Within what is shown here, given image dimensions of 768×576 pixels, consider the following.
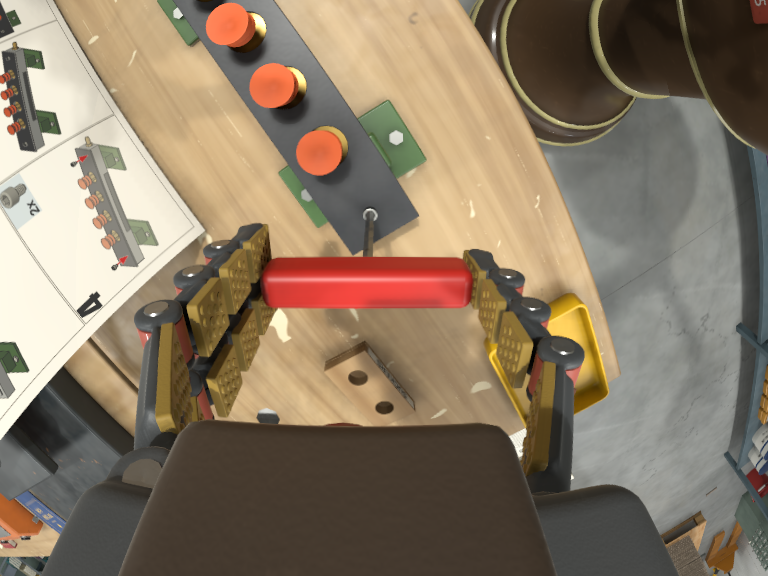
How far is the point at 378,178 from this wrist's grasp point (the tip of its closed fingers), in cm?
11.4

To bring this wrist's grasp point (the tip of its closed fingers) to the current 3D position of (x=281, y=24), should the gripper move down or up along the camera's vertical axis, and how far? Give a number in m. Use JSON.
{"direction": "up", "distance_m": 0.168}

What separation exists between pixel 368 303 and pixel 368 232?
0.233 feet

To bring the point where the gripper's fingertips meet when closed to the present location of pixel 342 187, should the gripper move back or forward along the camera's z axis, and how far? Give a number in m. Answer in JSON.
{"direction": "forward", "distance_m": 0.091}

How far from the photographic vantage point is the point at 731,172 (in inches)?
44.13

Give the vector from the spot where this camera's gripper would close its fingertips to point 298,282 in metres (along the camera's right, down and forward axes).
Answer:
(-0.027, 0.001, -0.012)

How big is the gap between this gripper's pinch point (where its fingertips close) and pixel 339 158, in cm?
9.1

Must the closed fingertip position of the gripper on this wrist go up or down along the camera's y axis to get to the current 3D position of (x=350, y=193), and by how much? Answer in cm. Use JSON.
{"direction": "up", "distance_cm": 6.2}

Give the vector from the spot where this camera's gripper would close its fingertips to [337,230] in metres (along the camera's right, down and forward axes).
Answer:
(-0.025, -0.038, 0.105)

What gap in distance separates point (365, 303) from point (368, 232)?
0.071 metres

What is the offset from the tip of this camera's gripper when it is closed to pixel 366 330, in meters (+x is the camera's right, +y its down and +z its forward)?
(-0.010, 0.045, 0.216)

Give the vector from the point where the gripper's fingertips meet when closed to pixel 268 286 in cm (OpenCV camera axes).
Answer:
(-4.0, 0.2, -1.2)

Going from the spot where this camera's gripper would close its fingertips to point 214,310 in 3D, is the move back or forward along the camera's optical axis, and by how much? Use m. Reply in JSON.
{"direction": "back", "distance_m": 0.055}

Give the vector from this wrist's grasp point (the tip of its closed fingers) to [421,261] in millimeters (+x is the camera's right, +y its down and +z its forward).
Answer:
(23, -8, -2)

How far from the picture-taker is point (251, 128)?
0.973 feet

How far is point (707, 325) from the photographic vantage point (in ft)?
4.754

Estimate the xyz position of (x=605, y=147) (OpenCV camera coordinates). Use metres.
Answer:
(0.739, -0.469, 1.109)

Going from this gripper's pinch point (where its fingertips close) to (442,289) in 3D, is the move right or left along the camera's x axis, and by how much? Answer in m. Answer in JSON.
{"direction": "right", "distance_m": 0.031}

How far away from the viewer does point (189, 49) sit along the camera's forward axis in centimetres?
26.1

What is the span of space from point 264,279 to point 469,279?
8.4 centimetres
